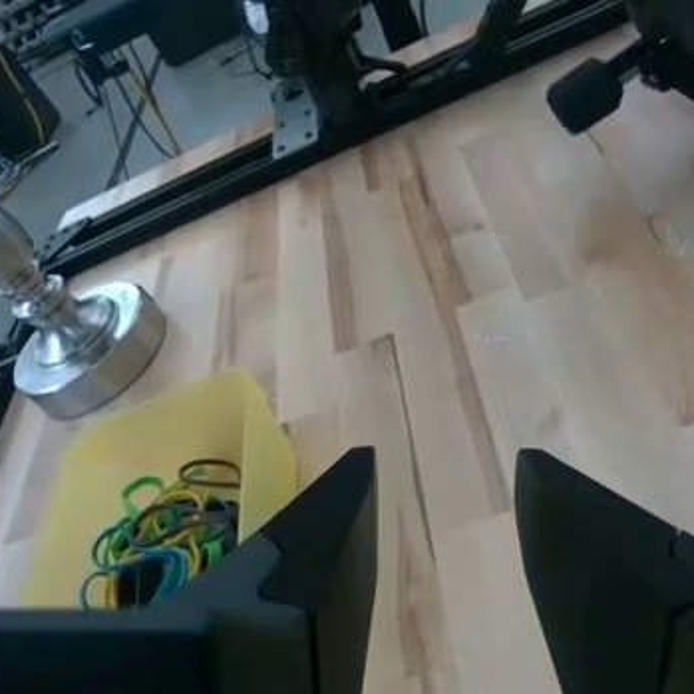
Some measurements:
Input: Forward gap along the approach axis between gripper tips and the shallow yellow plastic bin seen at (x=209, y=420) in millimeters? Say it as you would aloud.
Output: two hundred fifty-three millimetres
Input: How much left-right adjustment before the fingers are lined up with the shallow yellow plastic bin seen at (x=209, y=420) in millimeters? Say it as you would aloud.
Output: left one hundred nineteen millimetres
